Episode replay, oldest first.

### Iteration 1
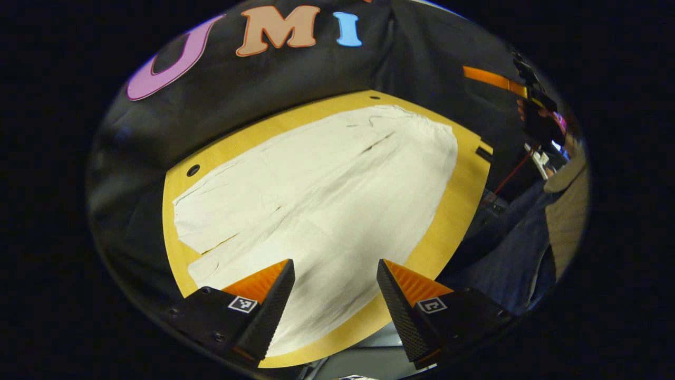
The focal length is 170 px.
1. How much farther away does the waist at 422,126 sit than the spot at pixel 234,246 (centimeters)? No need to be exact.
Around 29 cm
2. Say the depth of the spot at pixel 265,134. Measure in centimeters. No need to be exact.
Around 47 cm
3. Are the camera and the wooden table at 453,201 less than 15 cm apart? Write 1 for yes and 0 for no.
0
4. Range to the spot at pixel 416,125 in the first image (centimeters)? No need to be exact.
Around 52 cm
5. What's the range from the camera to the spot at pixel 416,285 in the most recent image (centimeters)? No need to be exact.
Around 9 cm

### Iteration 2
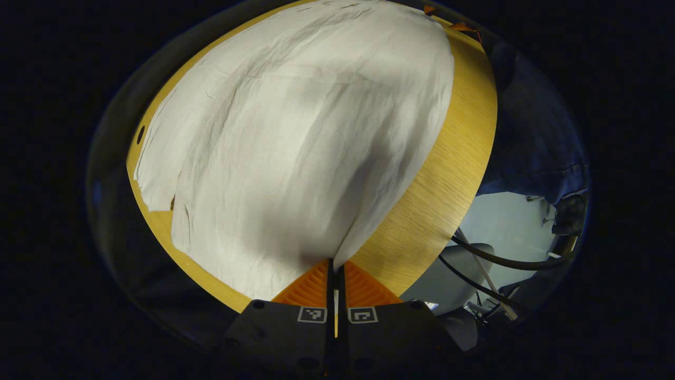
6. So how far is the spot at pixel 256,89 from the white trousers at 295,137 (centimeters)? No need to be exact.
Around 8 cm
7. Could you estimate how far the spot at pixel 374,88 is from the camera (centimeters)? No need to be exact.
Around 11 cm

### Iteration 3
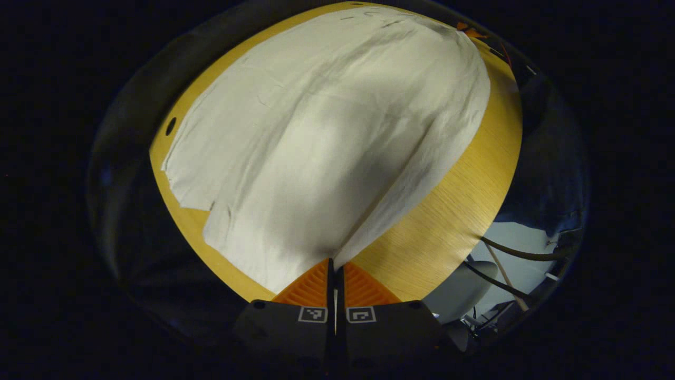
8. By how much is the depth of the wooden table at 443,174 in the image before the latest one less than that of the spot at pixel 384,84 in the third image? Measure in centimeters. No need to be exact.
2 cm

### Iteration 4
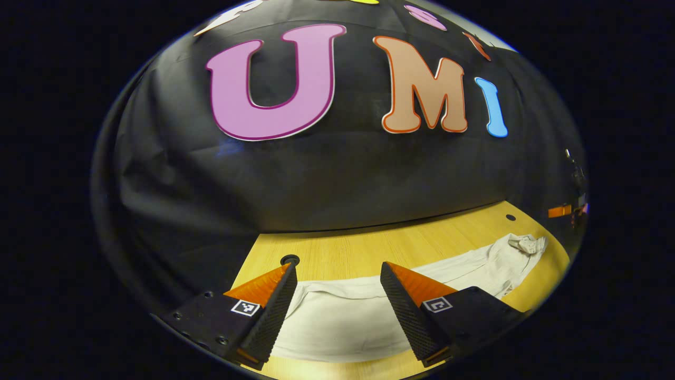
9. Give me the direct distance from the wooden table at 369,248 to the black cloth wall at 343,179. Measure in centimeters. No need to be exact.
Around 21 cm

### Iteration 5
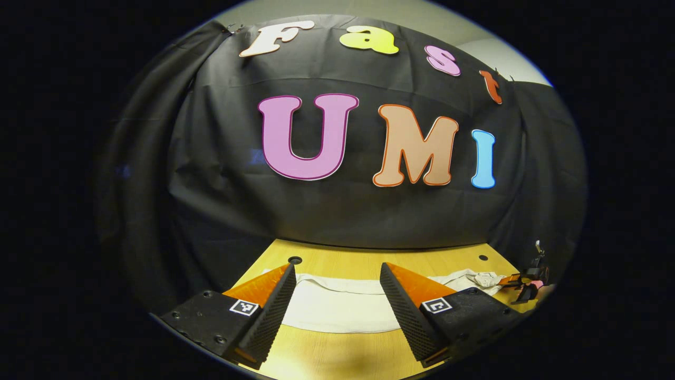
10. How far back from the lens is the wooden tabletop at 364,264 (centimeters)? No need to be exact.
Around 55 cm
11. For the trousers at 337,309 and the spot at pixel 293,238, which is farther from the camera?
The spot at pixel 293,238
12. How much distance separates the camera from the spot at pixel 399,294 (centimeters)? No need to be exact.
Around 9 cm
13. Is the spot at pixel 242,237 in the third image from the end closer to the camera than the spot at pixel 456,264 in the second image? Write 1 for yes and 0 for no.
1
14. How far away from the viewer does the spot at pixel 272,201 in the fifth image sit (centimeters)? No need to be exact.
Around 56 cm

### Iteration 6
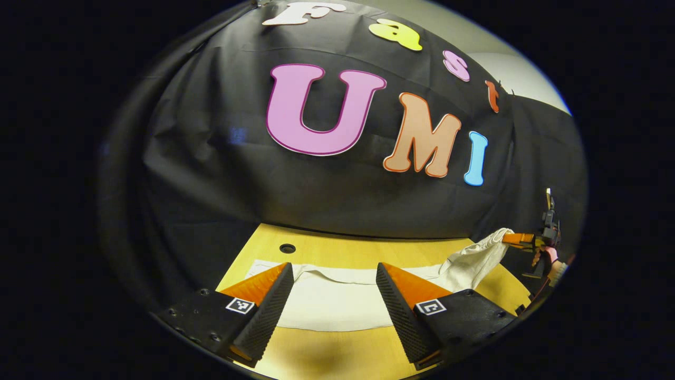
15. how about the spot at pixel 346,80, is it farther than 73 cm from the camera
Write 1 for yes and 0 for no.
0
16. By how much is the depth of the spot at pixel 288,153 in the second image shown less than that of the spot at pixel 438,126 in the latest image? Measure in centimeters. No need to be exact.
33 cm
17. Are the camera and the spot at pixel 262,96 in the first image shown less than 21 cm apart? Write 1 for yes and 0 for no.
0
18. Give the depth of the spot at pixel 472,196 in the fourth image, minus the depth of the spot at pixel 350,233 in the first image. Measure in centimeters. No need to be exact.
20 cm
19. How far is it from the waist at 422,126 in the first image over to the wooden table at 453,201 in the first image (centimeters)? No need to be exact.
Around 37 cm
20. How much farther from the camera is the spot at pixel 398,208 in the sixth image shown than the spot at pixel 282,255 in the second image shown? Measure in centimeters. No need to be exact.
43 cm
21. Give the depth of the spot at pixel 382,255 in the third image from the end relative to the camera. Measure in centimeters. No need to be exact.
Around 38 cm
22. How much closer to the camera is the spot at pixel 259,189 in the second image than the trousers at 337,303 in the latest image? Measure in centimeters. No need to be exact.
16 cm
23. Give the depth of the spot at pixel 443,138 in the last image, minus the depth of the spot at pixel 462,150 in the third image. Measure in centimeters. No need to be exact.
34 cm
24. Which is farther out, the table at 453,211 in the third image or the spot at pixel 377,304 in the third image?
The table at 453,211 in the third image
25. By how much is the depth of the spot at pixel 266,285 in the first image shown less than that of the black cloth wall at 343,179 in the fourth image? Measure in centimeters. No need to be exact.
29 cm
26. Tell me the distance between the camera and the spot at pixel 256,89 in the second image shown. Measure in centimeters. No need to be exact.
Around 12 cm
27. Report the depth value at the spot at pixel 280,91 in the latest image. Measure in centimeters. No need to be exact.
Around 37 cm
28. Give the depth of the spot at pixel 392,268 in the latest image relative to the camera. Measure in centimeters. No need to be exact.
Around 12 cm
